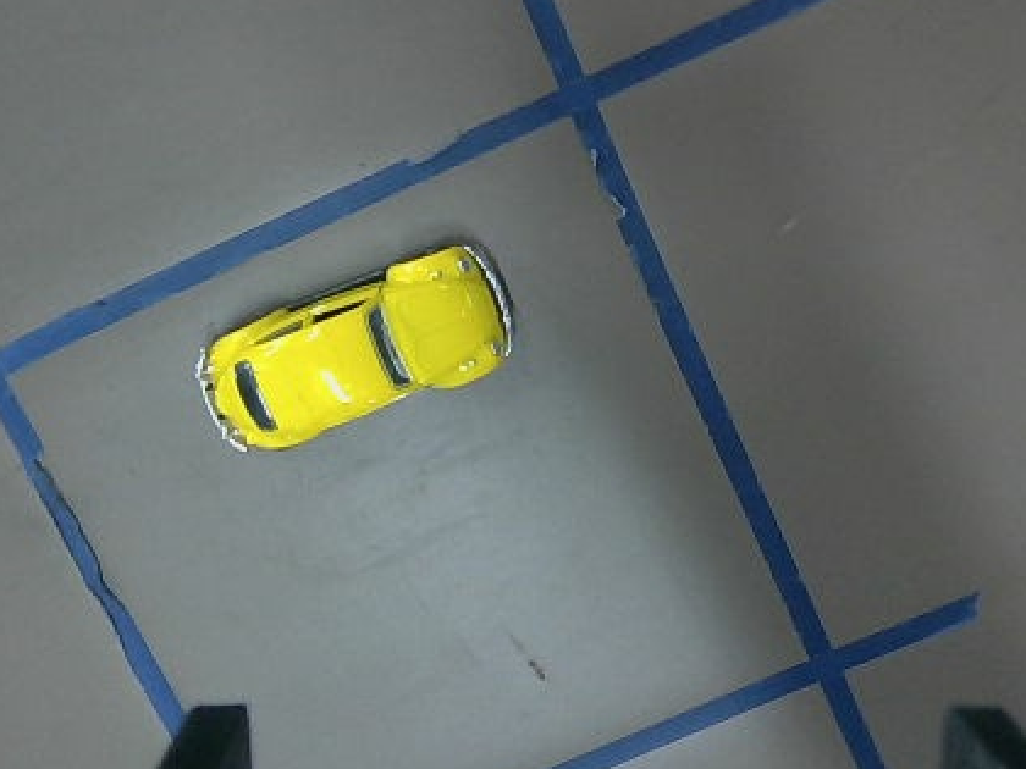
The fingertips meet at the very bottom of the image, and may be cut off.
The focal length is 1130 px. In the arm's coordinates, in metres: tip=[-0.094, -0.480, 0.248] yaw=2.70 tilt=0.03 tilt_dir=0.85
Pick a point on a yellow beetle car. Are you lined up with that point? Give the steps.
Yellow beetle car: pixel (316, 364)
Spot straight below the gripper: (545, 377)
Gap right in the image ≈ -0.078 m
Gap up in the image ≈ 0.013 m
Image right, in the arm's axes = (cos(yaw), sin(yaw)) = (cos(2.70), sin(2.70)) = (-0.904, 0.427)
Image up, in the arm's axes = (-sin(yaw), cos(yaw)) = (-0.427, -0.904)
Move = gap right · image right + gap up · image up = -0.078 · (-0.904, 0.427) + 0.013 · (-0.427, -0.904) = (0.065, -0.045) m
Goal = tip + move = (-0.094, -0.480) + (0.065, -0.045) = (-0.029, -0.525) m
Distance to move = √(0.065² + (-0.045)²) = 0.079 m
Lined up (within 0.02 m)? 0.079 ≥ 0.02, so no
